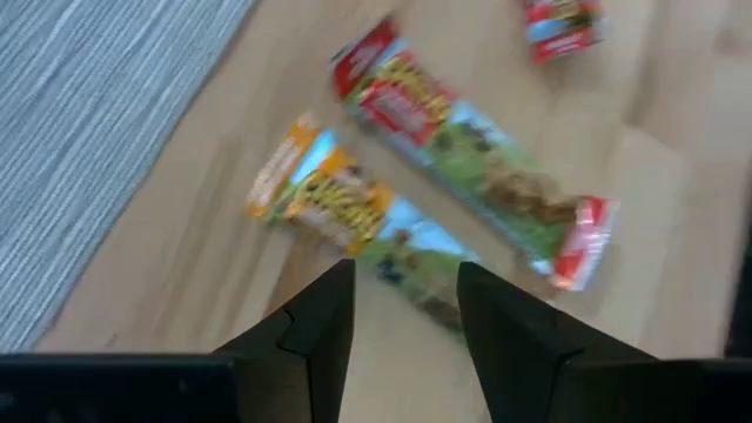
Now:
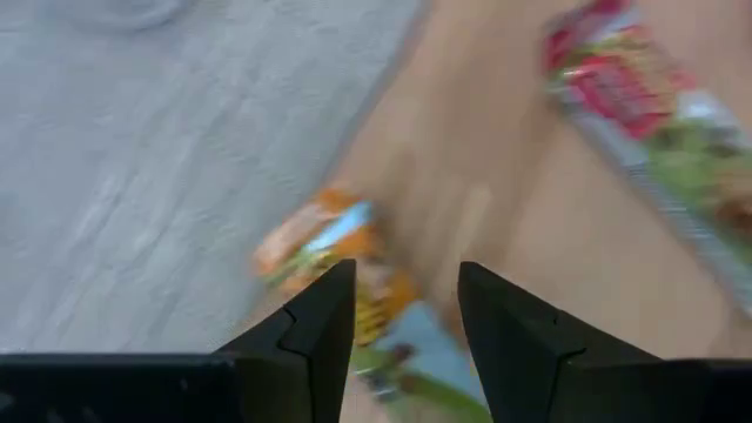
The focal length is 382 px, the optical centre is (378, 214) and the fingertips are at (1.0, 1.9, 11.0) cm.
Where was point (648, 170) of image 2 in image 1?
[437, 169]
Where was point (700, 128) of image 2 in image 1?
[464, 130]
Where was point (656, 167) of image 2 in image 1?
[442, 166]
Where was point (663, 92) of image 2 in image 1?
[432, 105]
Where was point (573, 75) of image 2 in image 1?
[363, 98]
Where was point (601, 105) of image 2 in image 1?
[389, 120]
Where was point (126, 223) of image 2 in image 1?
out of view
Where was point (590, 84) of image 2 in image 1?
[377, 104]
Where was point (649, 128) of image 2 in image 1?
[428, 135]
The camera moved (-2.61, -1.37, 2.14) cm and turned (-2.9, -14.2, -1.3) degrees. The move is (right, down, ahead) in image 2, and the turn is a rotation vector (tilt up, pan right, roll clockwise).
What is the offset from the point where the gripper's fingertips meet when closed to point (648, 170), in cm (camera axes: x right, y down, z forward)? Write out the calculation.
Match in image 1: (437, 169)
Lens distortion: small
With the camera's turn undone = (437, 169) rotated by (2.9, 14.2, 1.3) degrees = (542, 148)
Disparity in x = 542 - 648 = -106 px
Pixels from centre = 542 - 378 = 164 px
Depth = (focal length * move right - pixels from centre * move ahead) / disparity = (382 * (-2.61) - 164 * 2.14) / (-106) = (-997.02 - 350.96) / (-106) = -1347.98 / (-106) = 12.7 cm
Right of the camera = (x - centre x) * depth / focal length = (648 - 378) * 12.7 / 382 = 9.0 cm
Down from the camera = (y - centre y) * depth / focal length = (170 - 214) * 12.7 / 382 = -1.5 cm
Offset = (right, down, depth) - fingertips = (9.0, -1.5, 12.7) - (1.0, 1.9, 11.0) = (8.0, -3.4, 1.7) cm
Between the fingers? no
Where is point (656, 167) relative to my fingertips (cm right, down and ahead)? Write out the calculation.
Match in image 1: (442, 166)
Lens distortion: small
With the camera's turn undone = (442, 166) rotated by (2.9, 14.2, 1.3) degrees = (548, 144)
Disparity in x = 548 - 656 = -108 px
Pixels from centre = 548 - 378 = 170 px
Depth = (focal length * move right - pixels from centre * move ahead) / disparity = (382 * (-2.61) - 170 * 2.14) / (-108) = (-997.02 - 363.8) / (-108) = -1360.82 / (-108) = 12.6 cm
Right of the camera = (x - centre x) * depth / focal length = (656 - 378) * 12.6 / 382 = 9.2 cm
Down from the camera = (y - centre y) * depth / focal length = (167 - 214) * 12.6 / 382 = -1.6 cm
Offset = (right, down, depth) - fingertips = (9.2, -1.6, 12.6) - (1.0, 1.9, 11.0) = (8.2, -3.5, 1.6) cm
Between the fingers? no
